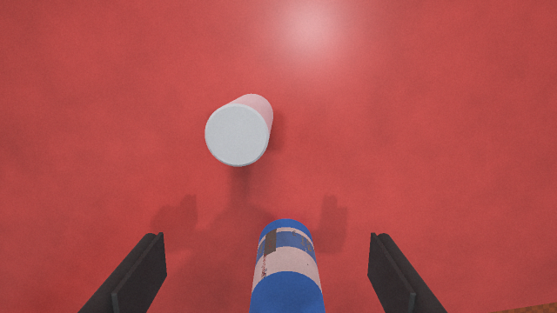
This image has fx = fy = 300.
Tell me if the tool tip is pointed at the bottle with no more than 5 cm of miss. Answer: Yes.
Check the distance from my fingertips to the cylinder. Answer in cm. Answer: 6.2
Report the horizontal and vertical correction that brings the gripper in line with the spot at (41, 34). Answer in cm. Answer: left 16.3, up 11.5
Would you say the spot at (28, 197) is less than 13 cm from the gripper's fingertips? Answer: No.
